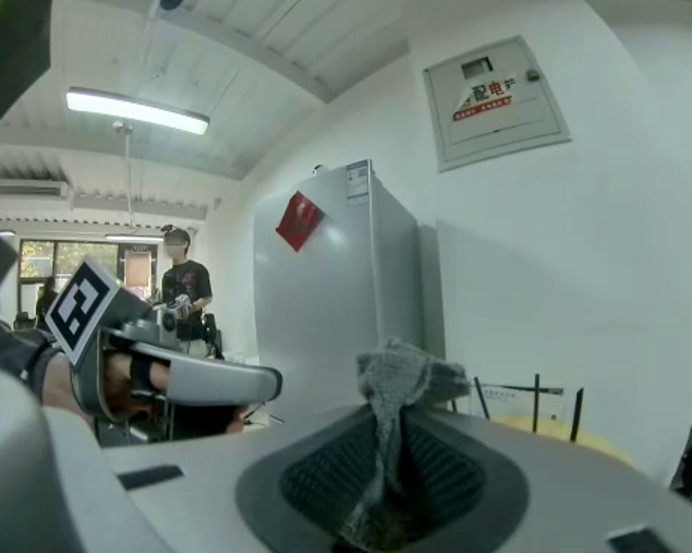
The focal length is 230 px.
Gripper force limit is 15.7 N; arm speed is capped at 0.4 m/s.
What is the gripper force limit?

15.7 N

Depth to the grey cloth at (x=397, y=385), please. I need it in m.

0.09

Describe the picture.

A wrist or gripper camera view shows a grey cloth at the gripper in a white-walled room, with a tall silver fridge, a wall-mounted electrical box, and a person in dark clothes standing in the background.

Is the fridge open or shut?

The fridge is shut.

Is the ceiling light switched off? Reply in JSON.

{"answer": "no"}

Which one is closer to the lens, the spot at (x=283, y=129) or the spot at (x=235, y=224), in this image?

spot at (x=283, y=129)

